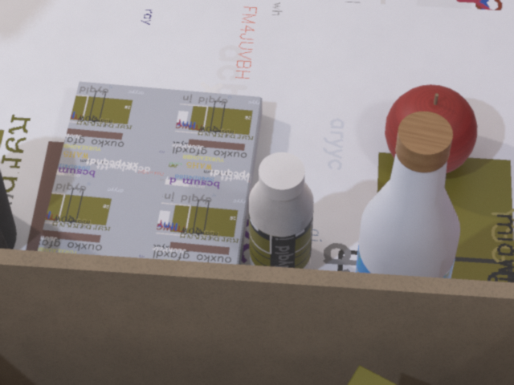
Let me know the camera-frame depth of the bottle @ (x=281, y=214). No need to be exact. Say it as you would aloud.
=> eight hundred eighty-seven millimetres
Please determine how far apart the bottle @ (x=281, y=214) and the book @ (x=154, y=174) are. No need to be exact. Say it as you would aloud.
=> one hundred thirty-eight millimetres
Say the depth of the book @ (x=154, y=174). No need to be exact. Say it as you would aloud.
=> nine hundred eighty-seven millimetres
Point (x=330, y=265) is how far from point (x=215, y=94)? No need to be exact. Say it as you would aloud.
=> one hundred sixty-five millimetres
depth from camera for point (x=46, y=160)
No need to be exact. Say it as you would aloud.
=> one thousand twenty-one millimetres
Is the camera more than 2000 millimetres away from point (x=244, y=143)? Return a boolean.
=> false
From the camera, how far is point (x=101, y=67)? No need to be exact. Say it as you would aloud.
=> one thousand seventy-three millimetres
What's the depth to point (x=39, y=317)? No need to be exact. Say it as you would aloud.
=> eight hundred fourteen millimetres
